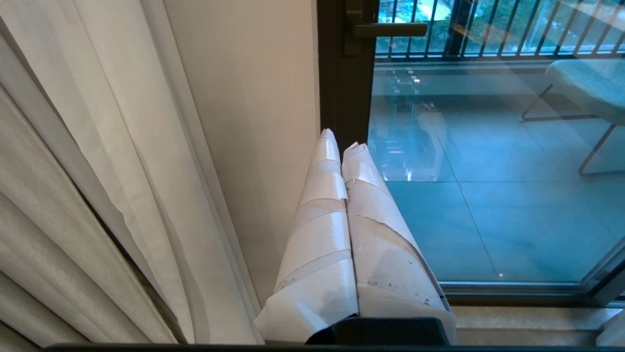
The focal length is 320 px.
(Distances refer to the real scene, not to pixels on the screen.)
the point at <526, 311> → the point at <30, 159> length	60.0 inches.
the point at <536, 26> → the point at <83, 70> length	28.8 inches.
the point at <309, 95> → the point at <154, 263> length	16.1 inches.
the point at <523, 127> or the point at <536, 26> farther away	The point at <523, 127>.
depth to the point at <154, 263>	21.9 inches.
viewer distance to the point at <526, 311>	47.1 inches.
